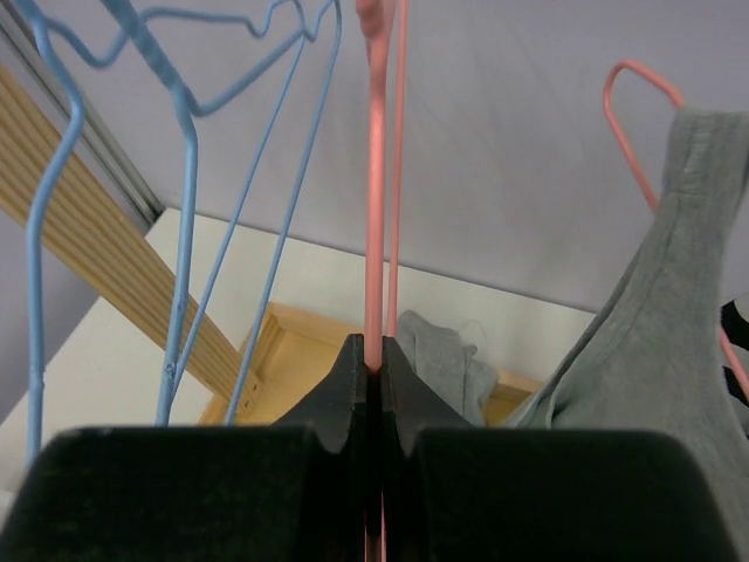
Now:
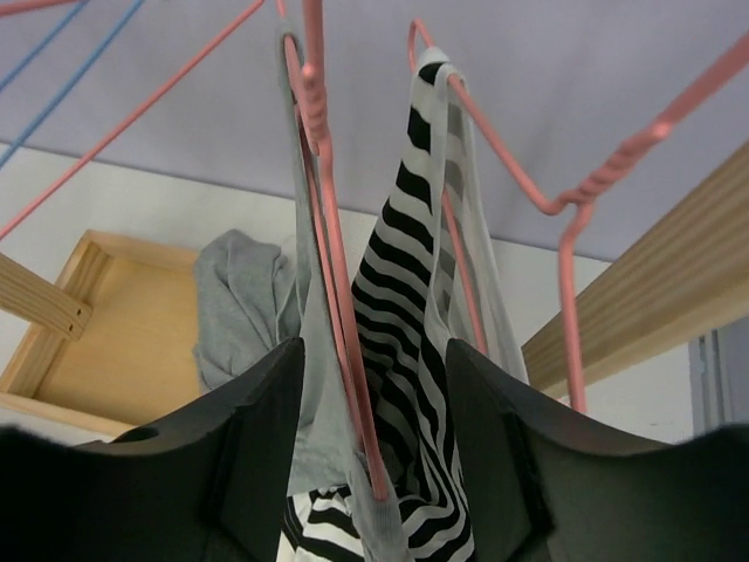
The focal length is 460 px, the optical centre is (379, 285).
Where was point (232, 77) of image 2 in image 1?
[453, 159]
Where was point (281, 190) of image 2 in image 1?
[452, 270]
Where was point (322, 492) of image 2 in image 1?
out of view
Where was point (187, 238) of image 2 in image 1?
[358, 315]
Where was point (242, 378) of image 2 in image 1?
on the gripper
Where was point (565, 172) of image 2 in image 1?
out of view
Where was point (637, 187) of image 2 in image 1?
out of view
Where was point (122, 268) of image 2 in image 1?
[293, 342]
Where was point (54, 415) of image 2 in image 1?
hidden
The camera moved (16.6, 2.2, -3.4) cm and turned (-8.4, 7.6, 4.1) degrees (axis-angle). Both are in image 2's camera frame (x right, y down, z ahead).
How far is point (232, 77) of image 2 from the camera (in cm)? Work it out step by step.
In image 1: (453, 159)
Lens distortion: small
Corrected for the turn = (453, 159) rotated by (8.4, -7.6, -4.1) degrees = (382, 82)
Parallax in x = 382 - 232 = 150 px
Pixels from centre = 382 - 379 = 3 px
Depth = (focal length * move right - pixels from centre * move ahead) / parallax = (460 * 16.6 - 3 * (-3.4)) / 150 = (7636 - (-10.2)) / 150 = 7646.2 / 150 = 51.0 cm
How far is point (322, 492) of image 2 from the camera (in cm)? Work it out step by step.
In image 1: out of view, so can't triangulate
Depth ≈ 47.6 cm
